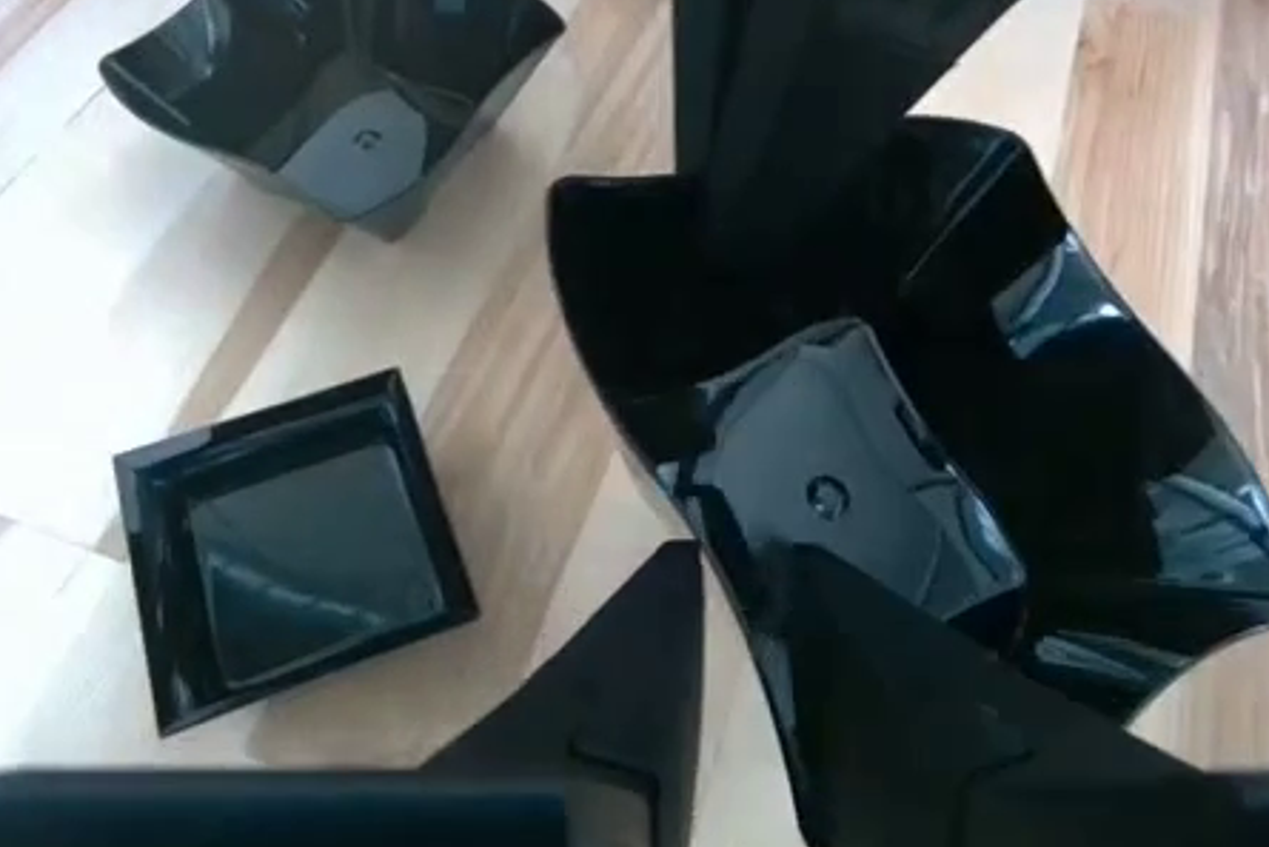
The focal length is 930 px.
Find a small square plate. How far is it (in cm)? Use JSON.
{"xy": [298, 571], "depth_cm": 19.5}
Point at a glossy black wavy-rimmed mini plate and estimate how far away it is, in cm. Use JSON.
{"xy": [355, 47], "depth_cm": 25.9}
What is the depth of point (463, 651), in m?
0.20
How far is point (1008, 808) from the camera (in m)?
0.05
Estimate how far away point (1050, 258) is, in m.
0.13
